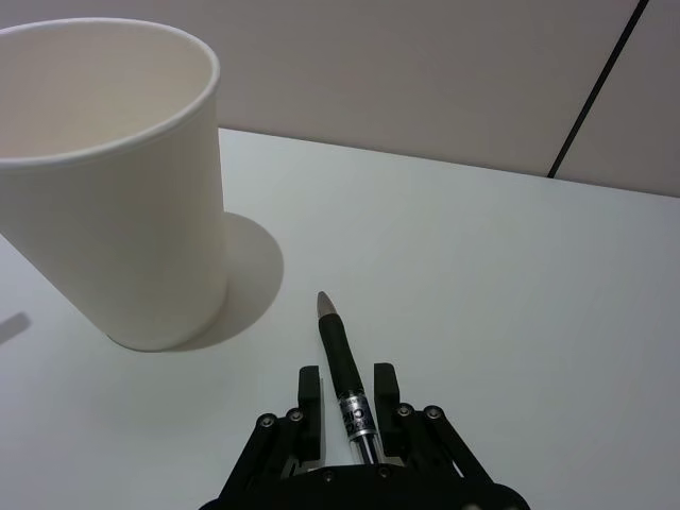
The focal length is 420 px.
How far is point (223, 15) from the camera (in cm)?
26.2
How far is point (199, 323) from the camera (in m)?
0.204
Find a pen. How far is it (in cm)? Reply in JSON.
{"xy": [359, 424], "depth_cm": 17.3}
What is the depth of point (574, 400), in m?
0.195
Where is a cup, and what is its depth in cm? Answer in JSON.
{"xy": [112, 206], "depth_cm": 12.7}
